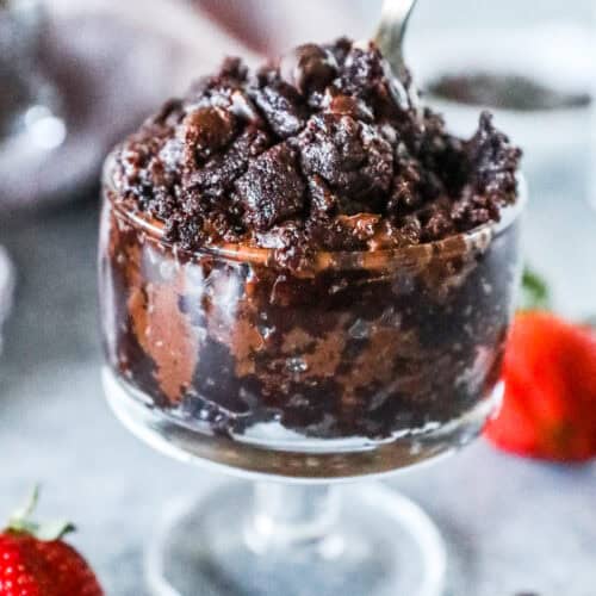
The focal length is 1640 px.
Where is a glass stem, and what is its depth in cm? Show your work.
Pixel: (290, 515)
Edge pixels: (246, 526), (339, 503)
Apparent span = √((339 - 246)² + (526 - 503)²) = 96 px
Physical span ≈ 2.3 cm
Depth = focal length × physical span / apparent span = 1640 × 2.3 / 96 = 39.3 cm
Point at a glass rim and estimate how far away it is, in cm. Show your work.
Pixel: (327, 256)
Edge pixels: (105, 199), (516, 221)
Apparent span = √((516 - 105)² + (221 - 199)²) = 412 px
Physical span ≈ 7.8 cm
Depth = focal length × physical span / apparent span = 1640 × 7.8 / 412 = 31.0 cm
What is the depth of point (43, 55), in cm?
50.8
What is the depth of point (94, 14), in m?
0.51
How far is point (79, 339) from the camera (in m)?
0.46
